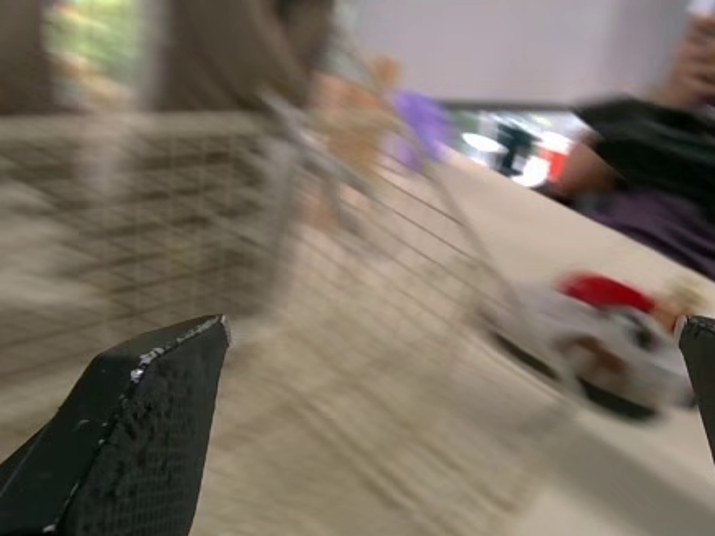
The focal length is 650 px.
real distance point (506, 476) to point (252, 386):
15.0 centimeters
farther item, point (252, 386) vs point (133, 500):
point (252, 386)
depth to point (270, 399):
35.8 centimeters
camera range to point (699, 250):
96.4 centimeters
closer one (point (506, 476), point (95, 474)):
point (95, 474)
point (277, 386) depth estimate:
36.9 centimeters
